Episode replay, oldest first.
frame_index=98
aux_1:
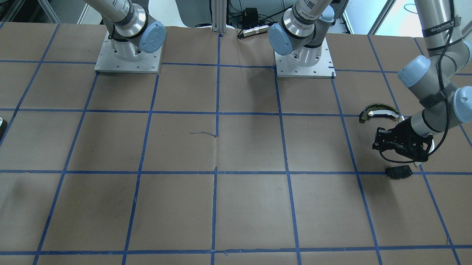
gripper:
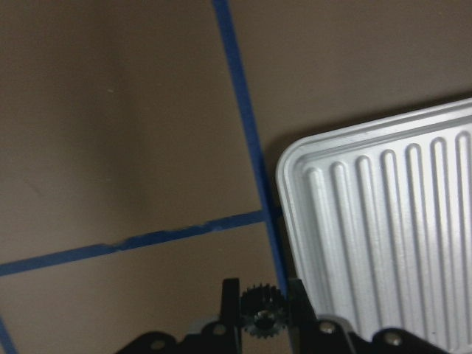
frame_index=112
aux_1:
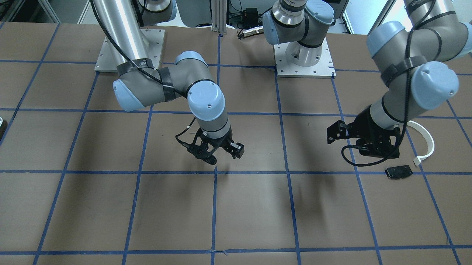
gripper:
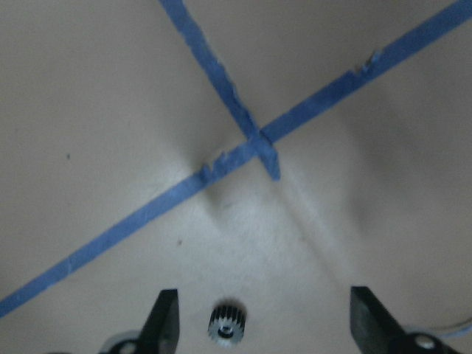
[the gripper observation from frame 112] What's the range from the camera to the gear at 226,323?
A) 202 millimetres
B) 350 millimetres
A) 202 millimetres
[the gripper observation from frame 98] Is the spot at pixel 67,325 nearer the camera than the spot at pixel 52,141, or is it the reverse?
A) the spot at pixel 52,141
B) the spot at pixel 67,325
A) the spot at pixel 52,141
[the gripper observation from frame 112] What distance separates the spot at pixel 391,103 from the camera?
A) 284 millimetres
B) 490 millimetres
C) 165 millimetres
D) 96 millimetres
C) 165 millimetres
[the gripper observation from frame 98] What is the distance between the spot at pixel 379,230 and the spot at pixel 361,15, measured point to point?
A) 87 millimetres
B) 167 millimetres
B) 167 millimetres
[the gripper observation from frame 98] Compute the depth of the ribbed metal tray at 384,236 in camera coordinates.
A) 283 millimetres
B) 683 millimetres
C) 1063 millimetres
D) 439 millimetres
A) 283 millimetres
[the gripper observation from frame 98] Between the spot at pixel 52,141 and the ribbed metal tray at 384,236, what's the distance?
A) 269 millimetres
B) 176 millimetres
A) 269 millimetres
